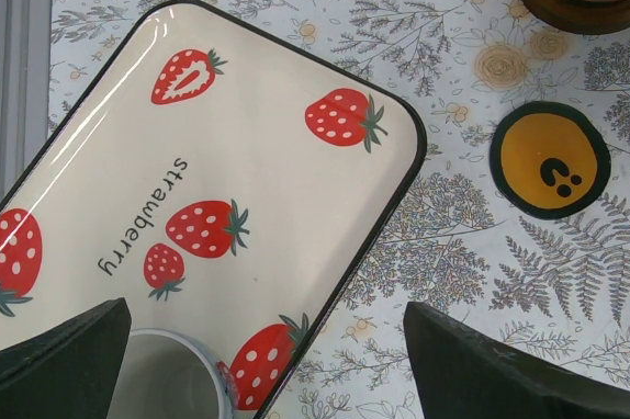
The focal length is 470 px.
Q: How wide does the orange coaster at (548, 154) measure? Give it in inches. Tell me briefly.
A: About 3.3 inches.
Q: Please determine how far apart the dark brown coaster at (577, 17) and the orange coaster at (548, 154) are. Give it in inches. Tell me briefly.
A: Looks like 4.4 inches.
Q: Let me know the depth of the orange coaster at (548, 154). Give it in inches. Tell me briefly.
A: It's roughly 13.5 inches from the lens.
